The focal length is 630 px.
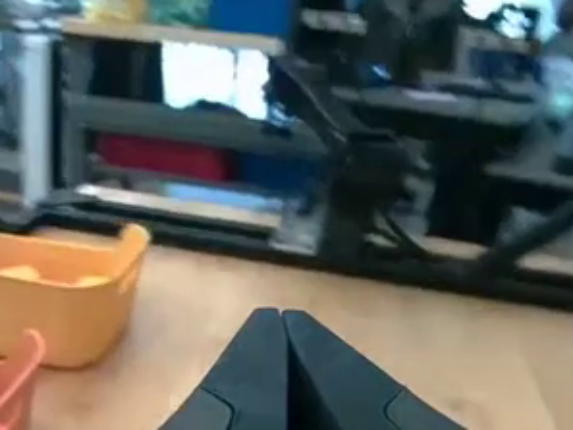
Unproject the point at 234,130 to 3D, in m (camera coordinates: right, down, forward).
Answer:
(-0.209, -0.327, 2.433)

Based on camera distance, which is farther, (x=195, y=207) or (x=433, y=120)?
(x=433, y=120)

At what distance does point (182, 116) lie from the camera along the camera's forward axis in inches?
98.50

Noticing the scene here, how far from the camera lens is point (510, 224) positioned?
41.63 inches

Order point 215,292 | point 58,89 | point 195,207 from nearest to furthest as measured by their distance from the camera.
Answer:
point 215,292
point 195,207
point 58,89

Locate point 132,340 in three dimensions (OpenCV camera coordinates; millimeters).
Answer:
(-133, 107, 521)

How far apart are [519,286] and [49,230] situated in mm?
540

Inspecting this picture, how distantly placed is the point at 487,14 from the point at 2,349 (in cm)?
46.7

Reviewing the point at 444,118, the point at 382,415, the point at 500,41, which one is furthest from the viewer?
the point at 444,118

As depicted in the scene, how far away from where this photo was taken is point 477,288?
2.287 feet

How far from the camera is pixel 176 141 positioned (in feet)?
8.44

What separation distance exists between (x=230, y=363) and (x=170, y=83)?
2.90 meters

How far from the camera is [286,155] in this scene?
242.5 cm

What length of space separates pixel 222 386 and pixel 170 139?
2.56 metres

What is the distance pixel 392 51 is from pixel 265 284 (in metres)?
0.29

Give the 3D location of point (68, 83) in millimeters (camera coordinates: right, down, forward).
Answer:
(-945, -567, 2638)

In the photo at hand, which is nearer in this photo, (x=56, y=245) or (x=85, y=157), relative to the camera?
(x=56, y=245)

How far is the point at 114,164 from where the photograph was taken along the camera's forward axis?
8.831 ft

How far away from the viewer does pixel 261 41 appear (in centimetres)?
237.0

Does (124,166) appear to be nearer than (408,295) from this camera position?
No

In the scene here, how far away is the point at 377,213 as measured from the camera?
2.341ft

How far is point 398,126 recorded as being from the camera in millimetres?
1056

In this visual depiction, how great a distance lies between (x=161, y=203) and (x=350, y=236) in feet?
0.98
